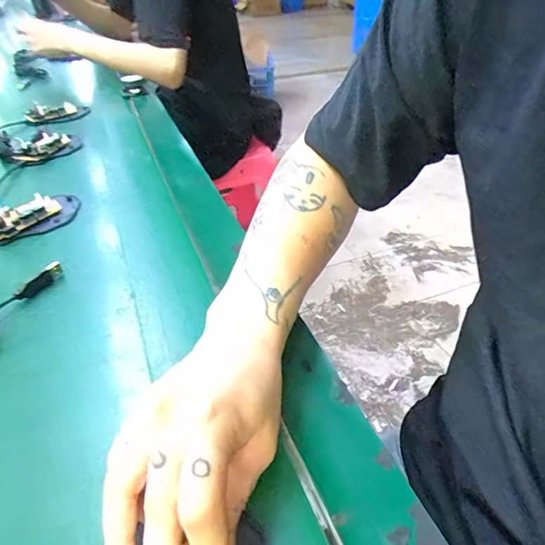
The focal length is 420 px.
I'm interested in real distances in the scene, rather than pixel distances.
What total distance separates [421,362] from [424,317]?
0.202 metres

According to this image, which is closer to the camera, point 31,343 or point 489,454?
point 489,454

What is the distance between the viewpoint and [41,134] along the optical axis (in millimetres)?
696

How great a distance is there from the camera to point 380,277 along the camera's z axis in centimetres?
155.6

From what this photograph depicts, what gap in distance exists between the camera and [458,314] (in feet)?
4.581

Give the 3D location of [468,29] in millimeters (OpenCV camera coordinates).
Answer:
(95, -118, 202)

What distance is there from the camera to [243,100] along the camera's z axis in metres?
1.377

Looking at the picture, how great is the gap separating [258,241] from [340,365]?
100.8 centimetres

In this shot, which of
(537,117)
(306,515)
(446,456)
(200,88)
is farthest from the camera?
(200,88)

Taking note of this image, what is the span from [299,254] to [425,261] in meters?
1.442

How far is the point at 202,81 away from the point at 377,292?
35.24 inches

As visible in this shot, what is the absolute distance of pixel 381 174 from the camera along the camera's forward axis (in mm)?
313

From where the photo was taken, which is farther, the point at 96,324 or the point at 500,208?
the point at 96,324

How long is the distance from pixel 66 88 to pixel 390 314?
4.128 feet

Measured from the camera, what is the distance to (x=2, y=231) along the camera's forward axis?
0.455m

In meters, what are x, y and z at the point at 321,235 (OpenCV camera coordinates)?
(0.039, -0.029, 0.329)

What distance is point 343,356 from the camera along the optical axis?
1286 mm

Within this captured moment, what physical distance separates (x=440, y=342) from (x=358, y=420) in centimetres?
113.3

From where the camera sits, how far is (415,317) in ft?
4.632

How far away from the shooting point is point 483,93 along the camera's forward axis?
205 mm

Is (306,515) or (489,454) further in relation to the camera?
(489,454)

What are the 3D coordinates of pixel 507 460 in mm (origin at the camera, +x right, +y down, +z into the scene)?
(157, 126, 279)

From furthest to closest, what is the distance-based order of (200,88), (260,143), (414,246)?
1. (414,246)
2. (260,143)
3. (200,88)
